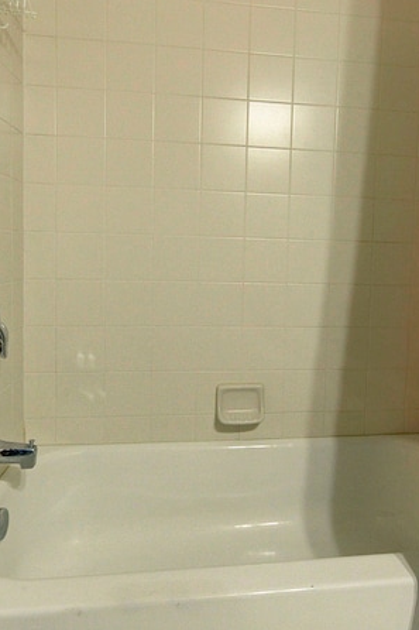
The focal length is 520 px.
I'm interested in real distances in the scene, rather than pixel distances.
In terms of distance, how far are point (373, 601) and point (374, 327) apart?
37.8 inches

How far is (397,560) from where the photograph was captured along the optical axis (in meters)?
1.18

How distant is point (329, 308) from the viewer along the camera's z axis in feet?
6.00

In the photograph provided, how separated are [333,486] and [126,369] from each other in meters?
0.83

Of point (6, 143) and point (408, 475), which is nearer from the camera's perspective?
point (6, 143)

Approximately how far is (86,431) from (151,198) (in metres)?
0.81

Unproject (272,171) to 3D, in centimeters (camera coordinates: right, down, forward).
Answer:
(22, -50, 172)

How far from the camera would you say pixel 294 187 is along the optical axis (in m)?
1.74

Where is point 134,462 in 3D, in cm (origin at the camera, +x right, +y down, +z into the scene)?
(-24, 48, 179)

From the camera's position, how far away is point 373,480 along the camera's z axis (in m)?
1.86

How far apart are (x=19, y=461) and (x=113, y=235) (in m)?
0.73

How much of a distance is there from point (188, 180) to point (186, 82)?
0.32 m

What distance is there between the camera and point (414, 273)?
6.03 feet

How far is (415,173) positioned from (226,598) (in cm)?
146

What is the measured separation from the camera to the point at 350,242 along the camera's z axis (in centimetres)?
179

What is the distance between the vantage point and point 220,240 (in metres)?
1.75

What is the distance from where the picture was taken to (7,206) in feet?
5.12

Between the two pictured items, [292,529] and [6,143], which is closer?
[6,143]

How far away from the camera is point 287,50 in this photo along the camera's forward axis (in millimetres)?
1665

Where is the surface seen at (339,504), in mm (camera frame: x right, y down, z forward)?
(465, 654, 1864)
